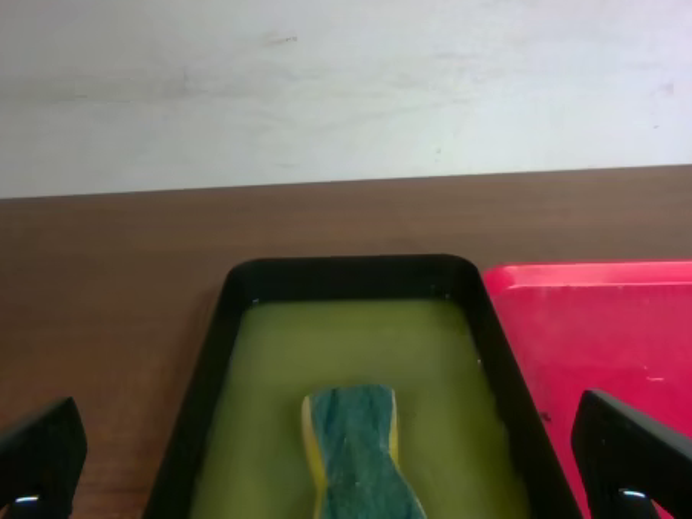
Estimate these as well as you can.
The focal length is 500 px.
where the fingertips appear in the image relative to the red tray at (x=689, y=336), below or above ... below
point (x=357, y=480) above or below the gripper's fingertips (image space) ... below
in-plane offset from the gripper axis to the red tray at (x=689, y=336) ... right 25.5 cm, down 14.1 cm
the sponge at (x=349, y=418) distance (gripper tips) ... 18.2 cm
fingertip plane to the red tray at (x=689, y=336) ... 21.7 cm
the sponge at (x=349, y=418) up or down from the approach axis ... down
